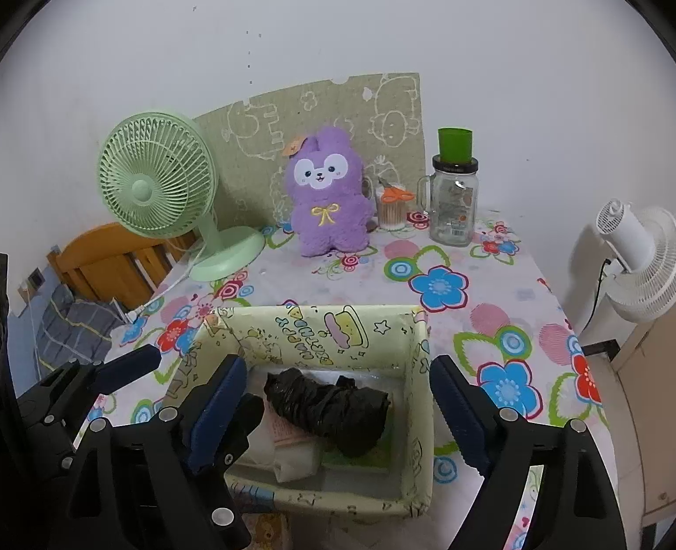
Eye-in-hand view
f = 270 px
Give the depth of the spot at x=163, y=380 relative to the camera. Give it in centimetres. Reply in plain English.
I'd estimate 29.5 centimetres.
Give the depth of the spot at x=540, y=331 relative to the camera. Give it in centimetres. Reply in plain English.
I'd estimate 25.9 centimetres.
Give the depth of the spot at x=409, y=135 relative to the camera. Give it in centimetres. Reply in plain English.
I'd estimate 44.2 centimetres.
Give the depth of the spot at x=258, y=438 relative to the camera. Give it in centimetres. Reply in plain English.
I'd estimate 19.4 centimetres.
Give the depth of the spot at x=157, y=136 relative to the camera. Give it in centimetres. Reply in plain English.
I'd estimate 26.9 centimetres.
Give the depth of the spot at x=231, y=258 relative to the camera. Give it in centimetres. Reply in plain English.
I'd estimate 46.9 centimetres.
Please report the distance between the lens and the spot at x=312, y=96. Give it in centimetres. Reply in plain English.
About 41.4 centimetres from the camera.
how far between the spot at x=409, y=135 and the spot at x=540, y=331
Give it in centimetres. Reply in plain English.
Somewhere around 39.1 centimetres.
